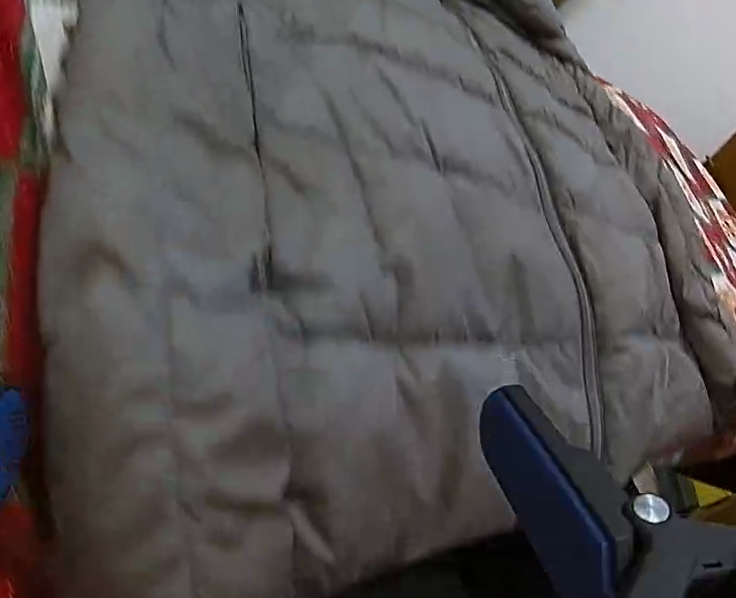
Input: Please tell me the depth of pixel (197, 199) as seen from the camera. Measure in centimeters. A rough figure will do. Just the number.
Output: 14
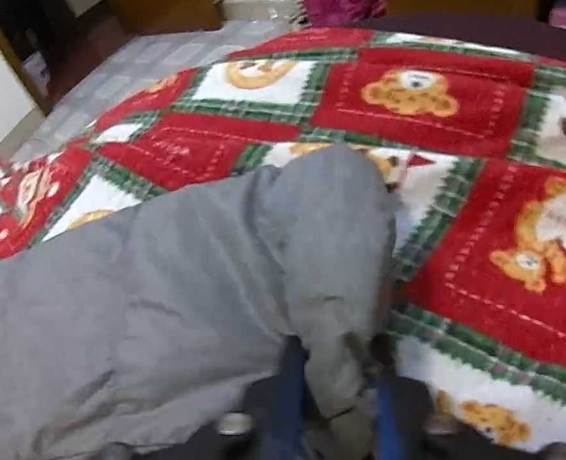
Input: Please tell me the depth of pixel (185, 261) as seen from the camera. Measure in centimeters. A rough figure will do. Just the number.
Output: 14
